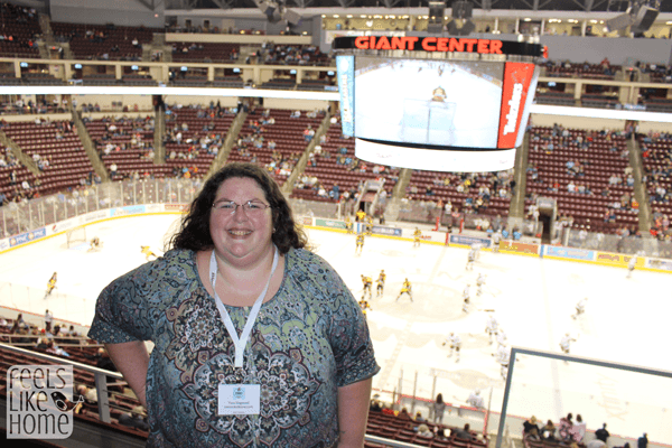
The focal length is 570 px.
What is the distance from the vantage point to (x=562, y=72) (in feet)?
125

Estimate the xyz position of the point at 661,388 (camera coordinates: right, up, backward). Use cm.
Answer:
(161, -81, -284)

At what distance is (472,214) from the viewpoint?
28141 millimetres

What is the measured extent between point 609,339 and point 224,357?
18.1 m

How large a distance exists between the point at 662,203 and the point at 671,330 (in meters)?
12.1

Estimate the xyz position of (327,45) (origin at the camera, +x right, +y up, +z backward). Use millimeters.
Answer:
(-640, 13600, -43688)

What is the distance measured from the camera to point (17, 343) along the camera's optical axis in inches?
474

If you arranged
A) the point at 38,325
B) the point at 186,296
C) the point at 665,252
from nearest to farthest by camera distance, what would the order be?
the point at 186,296 → the point at 38,325 → the point at 665,252

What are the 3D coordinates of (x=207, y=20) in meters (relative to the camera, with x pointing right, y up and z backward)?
(-10.45, 16.57, -46.78)

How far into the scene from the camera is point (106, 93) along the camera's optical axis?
1447 inches

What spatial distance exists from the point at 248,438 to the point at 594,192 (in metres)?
31.4

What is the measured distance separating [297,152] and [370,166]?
5.17 m

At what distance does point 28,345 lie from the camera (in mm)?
11336

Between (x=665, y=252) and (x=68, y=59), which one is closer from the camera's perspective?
(x=665, y=252)

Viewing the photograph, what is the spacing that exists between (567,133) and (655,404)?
3581 cm

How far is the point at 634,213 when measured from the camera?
28188 millimetres

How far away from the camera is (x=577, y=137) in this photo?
116ft

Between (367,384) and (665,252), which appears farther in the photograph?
(665,252)

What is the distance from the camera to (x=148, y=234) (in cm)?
2703

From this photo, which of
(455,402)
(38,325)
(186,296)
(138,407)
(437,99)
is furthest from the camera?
(437,99)

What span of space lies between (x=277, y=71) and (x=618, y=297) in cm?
3083

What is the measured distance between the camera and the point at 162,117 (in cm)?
4044

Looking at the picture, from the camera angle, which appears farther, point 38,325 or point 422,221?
point 422,221
